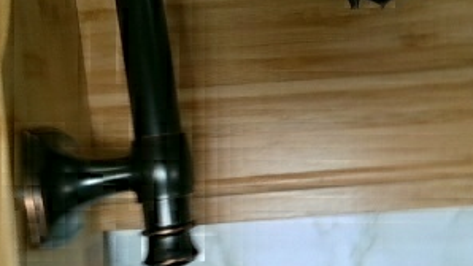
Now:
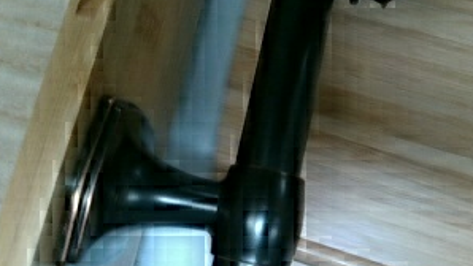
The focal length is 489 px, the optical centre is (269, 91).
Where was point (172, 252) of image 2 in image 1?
hidden
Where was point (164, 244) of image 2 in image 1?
hidden
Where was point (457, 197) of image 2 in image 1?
[228, 116]
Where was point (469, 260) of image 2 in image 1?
[247, 157]
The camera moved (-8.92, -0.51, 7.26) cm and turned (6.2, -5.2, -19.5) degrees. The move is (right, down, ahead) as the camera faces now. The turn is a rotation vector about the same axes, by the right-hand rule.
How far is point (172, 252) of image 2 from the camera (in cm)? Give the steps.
In image 1: hidden, so can't triangulate
Depth: about 21.2 cm
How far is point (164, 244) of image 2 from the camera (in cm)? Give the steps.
In image 1: hidden, so can't triangulate
Depth: about 21.3 cm
